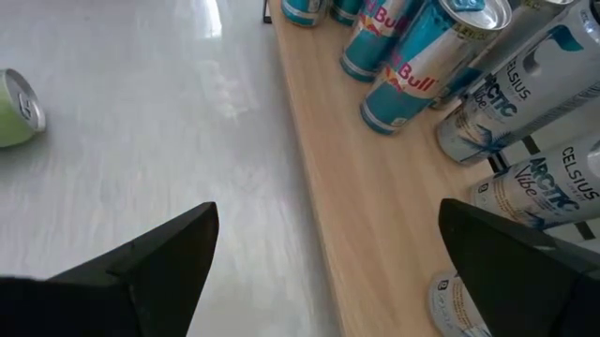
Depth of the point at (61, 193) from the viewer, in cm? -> Close to 26.7 cm.
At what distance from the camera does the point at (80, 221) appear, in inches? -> Depth: 10.3 in.
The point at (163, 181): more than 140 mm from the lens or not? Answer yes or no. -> Yes
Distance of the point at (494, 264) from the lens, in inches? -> That's 3.2 in.
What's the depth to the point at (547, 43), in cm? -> I'd estimate 20.3 cm.
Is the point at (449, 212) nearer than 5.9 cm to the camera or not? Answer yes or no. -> No
